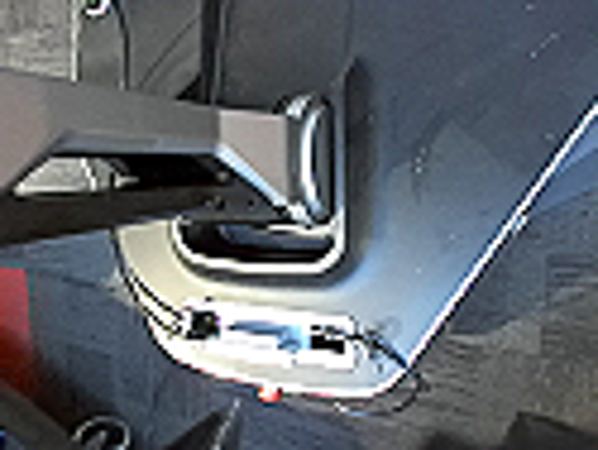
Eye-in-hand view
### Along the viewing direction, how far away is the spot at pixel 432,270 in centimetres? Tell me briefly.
Looks like 39.5 centimetres.

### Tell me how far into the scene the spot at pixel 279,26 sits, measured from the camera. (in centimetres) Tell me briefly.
About 49.9 centimetres.

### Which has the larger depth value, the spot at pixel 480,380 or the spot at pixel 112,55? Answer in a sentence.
The more distant is the spot at pixel 480,380.

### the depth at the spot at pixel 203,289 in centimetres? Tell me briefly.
Roughly 50.8 centimetres.

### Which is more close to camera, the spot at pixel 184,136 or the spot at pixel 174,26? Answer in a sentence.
That's the spot at pixel 184,136.

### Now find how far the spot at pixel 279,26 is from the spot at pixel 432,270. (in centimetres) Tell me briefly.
~33.4 centimetres

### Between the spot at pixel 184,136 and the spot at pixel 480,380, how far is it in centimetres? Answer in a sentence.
My estimate is 64.6 centimetres.

